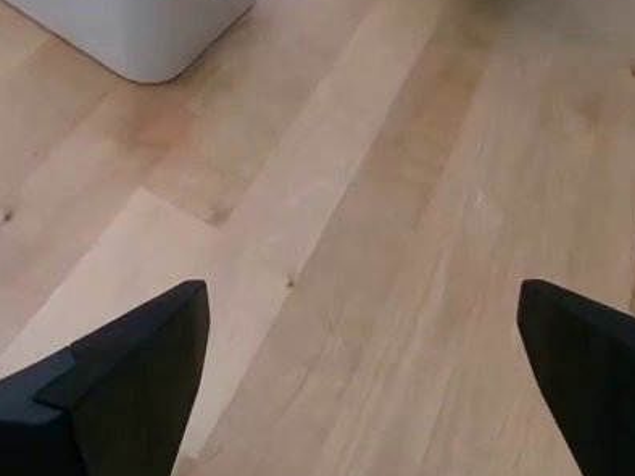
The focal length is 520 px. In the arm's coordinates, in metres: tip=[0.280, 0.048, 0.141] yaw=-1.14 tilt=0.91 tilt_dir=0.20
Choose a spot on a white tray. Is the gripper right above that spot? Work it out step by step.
White tray: at (144, 21)
Going straight down, the gripper lands at: (242, 421)
Gap right in the picture ≈ -0.069 m
Gap up in the picture ≈ 0.170 m
Picture right, in the arm's axes = (cos(yaw), sin(yaw)) = (cos(-1.14), sin(-1.14)) = (0.418, -0.909)
Picture up, in the arm's axes = (-sin(yaw), cos(yaw)) = (0.909, 0.418)
Move = gap right × picture right + gap up × picture up = -0.069 × (0.418, -0.909) + 0.170 × (0.909, 0.418) = (0.126, 0.134) m
Target = tip + move = (0.280, 0.048) + (0.126, 0.134) = (0.406, 0.182) m
Distance to move = √(0.126² + 0.134²) = 0.184 m
Lined up (within 0.02 m)? 0.184 ≥ 0.02, so no
